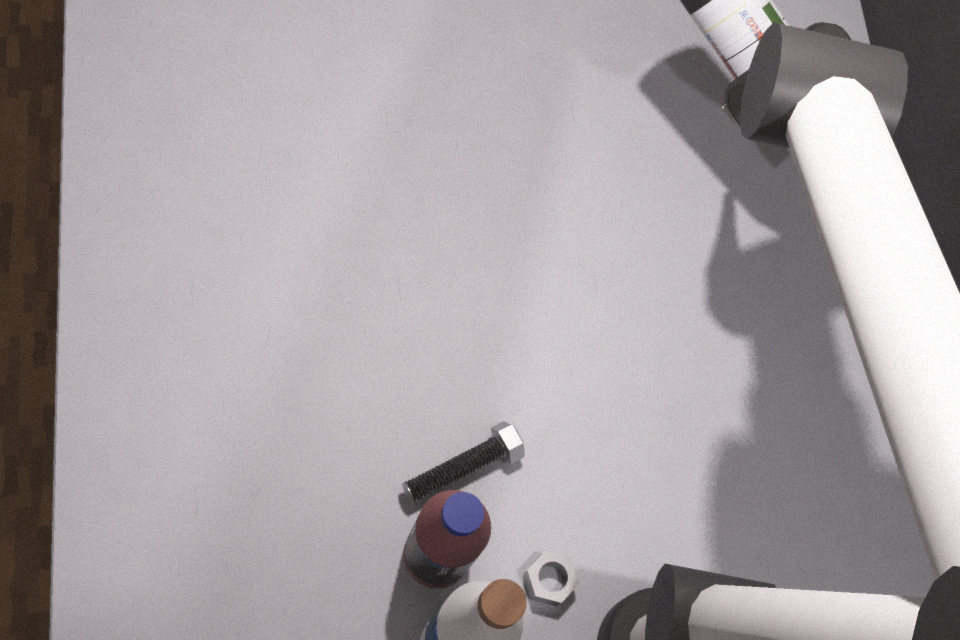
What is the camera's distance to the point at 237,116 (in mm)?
1198

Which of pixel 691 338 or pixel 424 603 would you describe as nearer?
pixel 424 603

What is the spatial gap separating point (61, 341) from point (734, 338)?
1.960ft

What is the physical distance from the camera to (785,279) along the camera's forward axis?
1.225 meters

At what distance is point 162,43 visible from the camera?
121.4 centimetres

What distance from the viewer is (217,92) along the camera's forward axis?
1.204m

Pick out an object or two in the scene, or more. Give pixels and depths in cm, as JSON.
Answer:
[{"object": "bottle", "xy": [480, 613], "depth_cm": 84.9}]

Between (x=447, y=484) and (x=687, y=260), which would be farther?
(x=687, y=260)

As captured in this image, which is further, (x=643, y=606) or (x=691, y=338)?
(x=691, y=338)

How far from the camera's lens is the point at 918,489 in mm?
563

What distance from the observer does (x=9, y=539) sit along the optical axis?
75.90 inches

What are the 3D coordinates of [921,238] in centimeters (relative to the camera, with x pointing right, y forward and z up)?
(22.3, 65.5, 4.1)

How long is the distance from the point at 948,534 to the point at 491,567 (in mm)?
589

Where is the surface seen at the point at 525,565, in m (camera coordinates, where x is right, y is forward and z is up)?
(0.038, 1.088, -0.206)

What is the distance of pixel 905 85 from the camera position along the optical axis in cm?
76.4

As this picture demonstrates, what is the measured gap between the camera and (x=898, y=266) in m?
0.639

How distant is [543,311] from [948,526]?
0.658 m

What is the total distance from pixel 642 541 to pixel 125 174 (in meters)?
0.561
